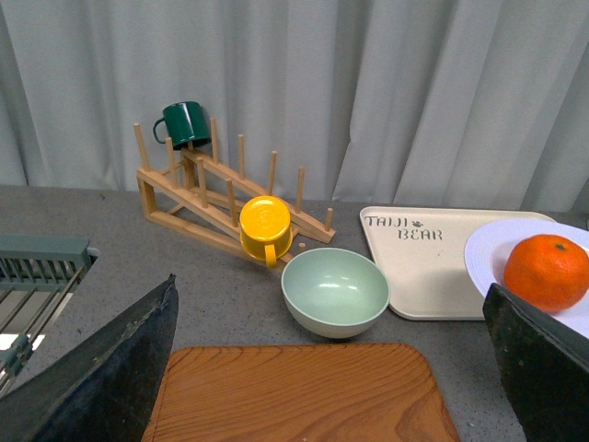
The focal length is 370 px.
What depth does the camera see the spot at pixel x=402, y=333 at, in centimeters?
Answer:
47.0 cm
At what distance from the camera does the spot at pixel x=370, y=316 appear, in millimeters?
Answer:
457 mm
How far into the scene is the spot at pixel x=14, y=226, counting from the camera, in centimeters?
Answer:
62.0 cm
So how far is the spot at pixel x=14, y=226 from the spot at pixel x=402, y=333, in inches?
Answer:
25.6 in
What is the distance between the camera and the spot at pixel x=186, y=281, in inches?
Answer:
20.8 in
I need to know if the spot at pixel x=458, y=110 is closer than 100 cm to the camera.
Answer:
Yes
